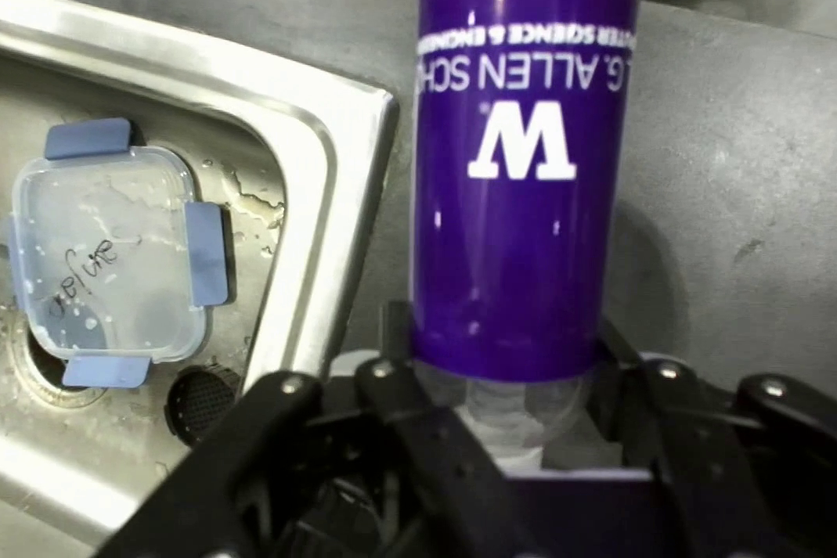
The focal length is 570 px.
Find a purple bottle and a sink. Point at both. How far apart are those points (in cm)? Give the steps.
Purple bottle: pixel (520, 222), depth ≈ 12.4 cm
Sink: pixel (320, 142), depth ≈ 28.0 cm
Offset across the image ≈ 8.2 cm
Depth offset = 28.0 - 12.4 = 15.6 cm
Total distance = √(offset across the image² + depth offset²) = √(8.2² + 15.6²) = 17.6 cm
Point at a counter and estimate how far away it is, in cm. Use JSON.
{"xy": [762, 230], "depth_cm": 23.6}
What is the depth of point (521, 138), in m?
0.120
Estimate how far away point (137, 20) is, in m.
0.297
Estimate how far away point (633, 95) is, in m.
0.244
